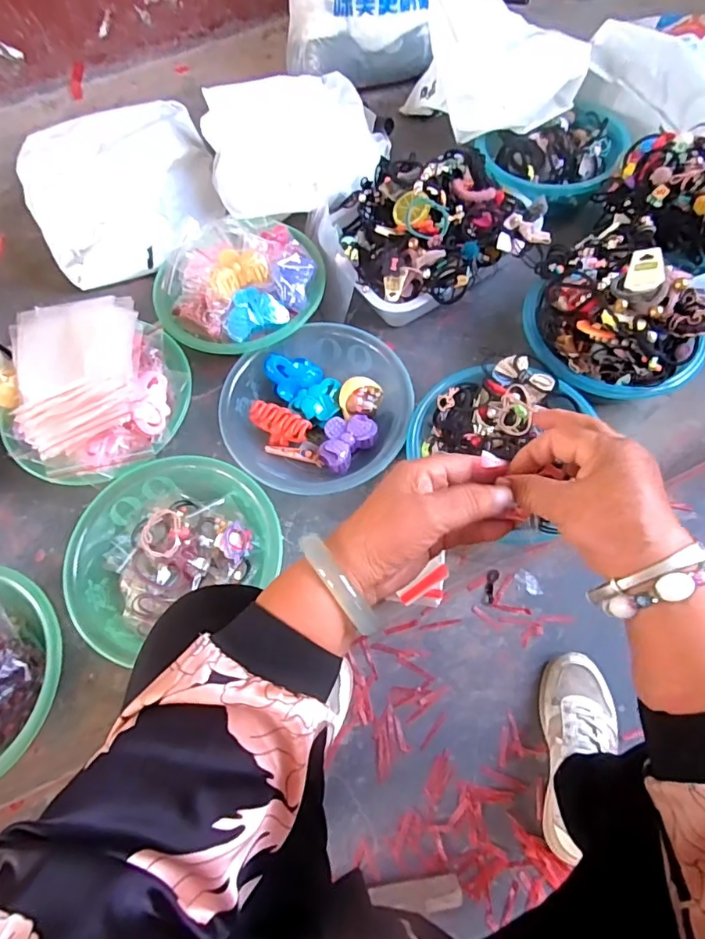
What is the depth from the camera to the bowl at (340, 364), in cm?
68.0
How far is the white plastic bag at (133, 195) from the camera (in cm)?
83.8
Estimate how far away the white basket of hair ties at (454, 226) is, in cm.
73.9
